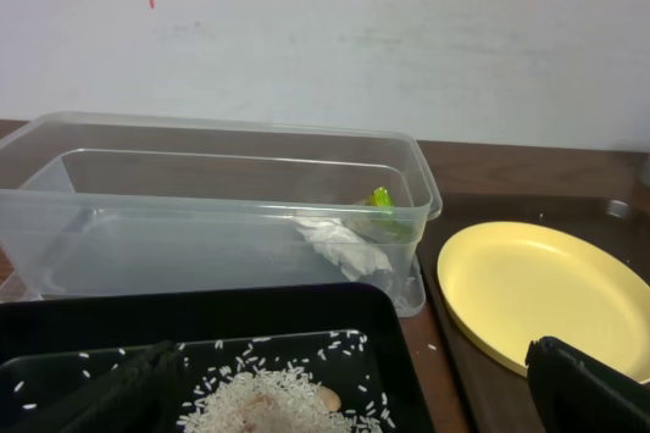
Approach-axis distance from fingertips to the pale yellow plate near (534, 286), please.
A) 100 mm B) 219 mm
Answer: B)
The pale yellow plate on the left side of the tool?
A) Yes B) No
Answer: B)
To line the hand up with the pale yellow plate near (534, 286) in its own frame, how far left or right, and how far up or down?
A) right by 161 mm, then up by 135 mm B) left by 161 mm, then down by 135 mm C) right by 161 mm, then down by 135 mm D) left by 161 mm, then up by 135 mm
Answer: C)
